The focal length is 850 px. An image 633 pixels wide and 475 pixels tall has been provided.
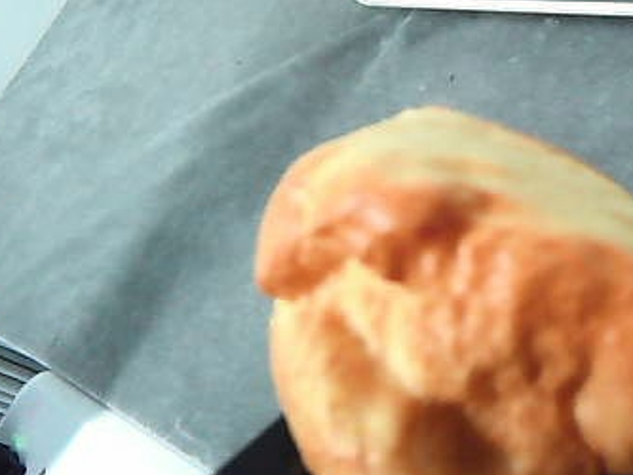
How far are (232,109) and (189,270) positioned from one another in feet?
0.428

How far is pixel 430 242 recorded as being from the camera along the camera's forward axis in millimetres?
81

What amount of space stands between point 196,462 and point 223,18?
373mm

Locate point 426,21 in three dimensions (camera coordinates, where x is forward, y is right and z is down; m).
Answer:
(0.545, 0.070, -0.140)

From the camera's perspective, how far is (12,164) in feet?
2.658

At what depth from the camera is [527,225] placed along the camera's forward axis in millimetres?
82

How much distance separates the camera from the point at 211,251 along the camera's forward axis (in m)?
0.572

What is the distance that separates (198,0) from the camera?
0.749 metres

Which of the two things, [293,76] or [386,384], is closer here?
[386,384]

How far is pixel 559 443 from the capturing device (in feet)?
0.259

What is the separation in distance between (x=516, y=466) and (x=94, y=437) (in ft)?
1.669

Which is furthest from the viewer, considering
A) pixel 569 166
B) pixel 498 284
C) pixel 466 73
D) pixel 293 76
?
pixel 293 76

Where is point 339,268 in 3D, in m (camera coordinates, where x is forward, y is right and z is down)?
(0.086, 0.002, 0.003)

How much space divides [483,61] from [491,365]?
439 mm

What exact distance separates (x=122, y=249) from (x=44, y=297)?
0.078m

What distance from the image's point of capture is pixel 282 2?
665mm

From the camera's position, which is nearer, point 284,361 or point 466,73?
point 284,361

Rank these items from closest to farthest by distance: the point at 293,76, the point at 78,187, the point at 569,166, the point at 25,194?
the point at 569,166 < the point at 293,76 < the point at 78,187 < the point at 25,194

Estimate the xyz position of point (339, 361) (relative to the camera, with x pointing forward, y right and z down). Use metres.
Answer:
(0.084, 0.002, 0.012)

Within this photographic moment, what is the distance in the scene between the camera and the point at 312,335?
8.6 cm

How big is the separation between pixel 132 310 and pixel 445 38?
10.74 inches

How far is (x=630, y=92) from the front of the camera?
0.415 metres

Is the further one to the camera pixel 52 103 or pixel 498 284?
pixel 52 103
